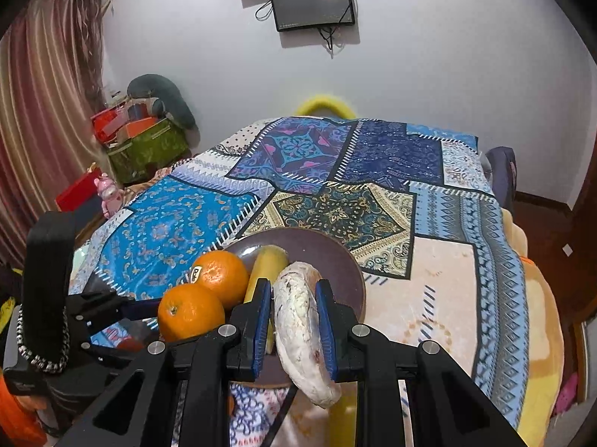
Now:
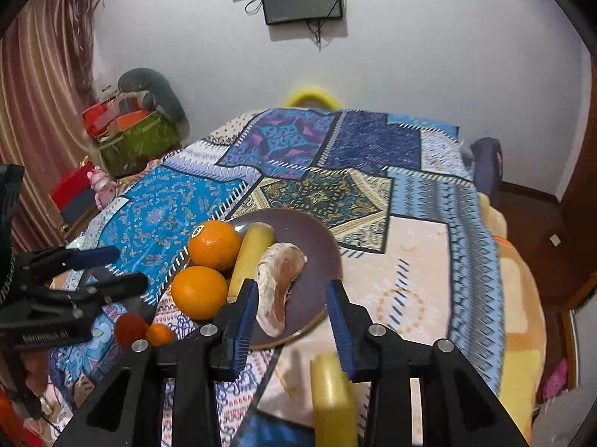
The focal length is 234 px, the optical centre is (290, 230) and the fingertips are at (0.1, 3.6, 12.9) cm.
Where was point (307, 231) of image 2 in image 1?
[326, 254]
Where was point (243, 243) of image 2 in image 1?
[253, 271]
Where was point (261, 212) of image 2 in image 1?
[275, 230]
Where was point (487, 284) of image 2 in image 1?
[514, 310]
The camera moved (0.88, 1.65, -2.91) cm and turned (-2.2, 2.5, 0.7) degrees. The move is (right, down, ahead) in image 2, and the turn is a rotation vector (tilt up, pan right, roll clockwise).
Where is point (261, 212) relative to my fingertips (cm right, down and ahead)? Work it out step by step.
Same point in image 1: (275, 230)
Lens distortion: too large to triangulate
Depth by eye ≈ 32.7 cm
Right of the camera = (x - centre x) * depth / focal length = (261 - 290) * 32.7 / 234 = -4.1 cm
Down from the camera = (y - centre y) * depth / focal length = (212 - 230) * 32.7 / 234 = -2.5 cm
Offset = (right, down, depth) - fingertips = (-4.1, -2.5, 32.7) - (0.1, 3.6, 12.9) = (-4.2, -6.1, 19.8) cm
Between the fingers? no
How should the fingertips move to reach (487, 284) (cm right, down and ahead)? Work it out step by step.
Same point in image 1: (514, 310)
Lens distortion: too large to triangulate
Depth by eye ≈ 20.9 cm
Right of the camera ≈ 24.9 cm
Down from the camera ≈ 6.9 cm
Offset = (right, down, depth) - fingertips = (24.9, 6.9, 20.9) - (0.1, 3.6, 12.9) = (24.8, 3.3, 8.0) cm
Between the fingers? no
